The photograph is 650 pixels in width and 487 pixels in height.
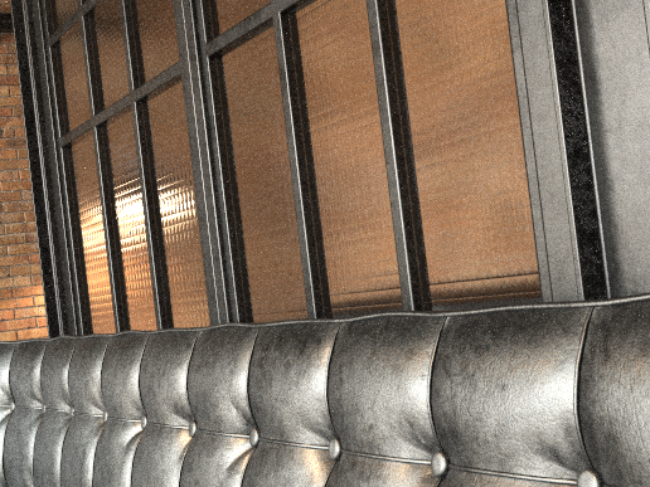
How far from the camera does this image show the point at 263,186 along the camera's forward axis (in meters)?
2.21

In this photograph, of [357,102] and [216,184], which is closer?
[357,102]

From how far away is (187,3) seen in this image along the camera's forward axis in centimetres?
238

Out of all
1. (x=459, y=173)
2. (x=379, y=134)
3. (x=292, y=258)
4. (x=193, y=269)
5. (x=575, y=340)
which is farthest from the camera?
(x=193, y=269)

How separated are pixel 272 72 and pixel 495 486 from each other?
1.37m

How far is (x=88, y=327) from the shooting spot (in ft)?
10.6

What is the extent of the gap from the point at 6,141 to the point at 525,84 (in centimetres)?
641

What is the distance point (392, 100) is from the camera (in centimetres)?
179

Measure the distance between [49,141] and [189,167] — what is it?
0.98 m

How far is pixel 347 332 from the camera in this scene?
1.13 m

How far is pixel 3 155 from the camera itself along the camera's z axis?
7388 mm

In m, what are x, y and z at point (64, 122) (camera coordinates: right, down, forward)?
(-0.77, -0.36, 3.27)

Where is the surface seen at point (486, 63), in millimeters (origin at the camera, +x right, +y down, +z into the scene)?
(223, -250, 1599)

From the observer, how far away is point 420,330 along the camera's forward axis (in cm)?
102

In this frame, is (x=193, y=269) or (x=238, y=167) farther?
(x=193, y=269)

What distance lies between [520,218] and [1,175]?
20.7 ft

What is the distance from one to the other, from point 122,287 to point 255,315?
0.78m

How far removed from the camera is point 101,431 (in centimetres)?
176

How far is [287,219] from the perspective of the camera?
213 cm

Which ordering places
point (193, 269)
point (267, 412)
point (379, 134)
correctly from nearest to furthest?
point (267, 412), point (379, 134), point (193, 269)

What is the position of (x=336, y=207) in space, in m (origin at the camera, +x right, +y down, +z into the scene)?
(0.02, -0.06, 1.97)

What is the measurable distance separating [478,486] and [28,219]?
6.87 meters

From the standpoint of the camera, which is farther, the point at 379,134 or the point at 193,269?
the point at 193,269
